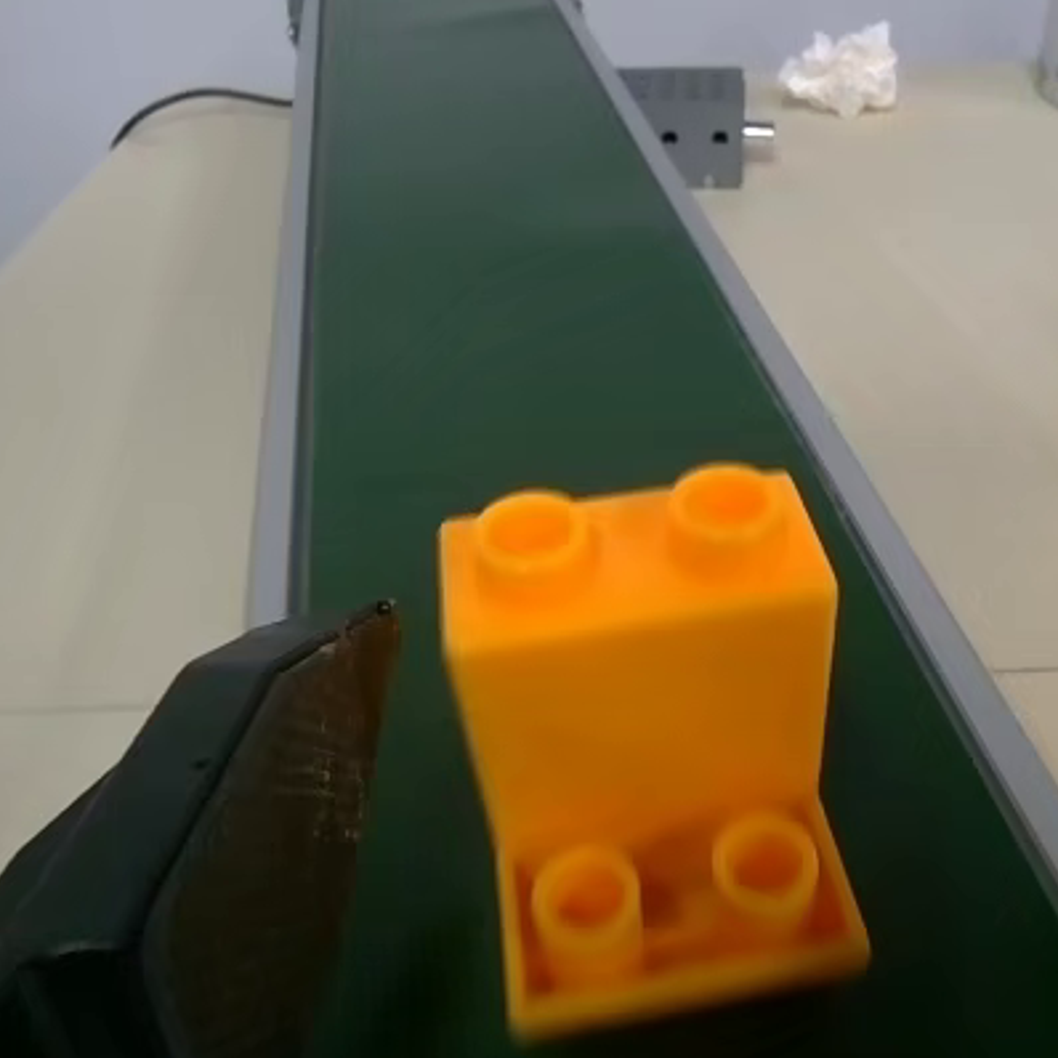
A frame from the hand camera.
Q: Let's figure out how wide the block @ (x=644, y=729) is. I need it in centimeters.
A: Something like 3.4 centimeters.
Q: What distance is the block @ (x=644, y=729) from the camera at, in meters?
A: Roughly 0.097 meters.
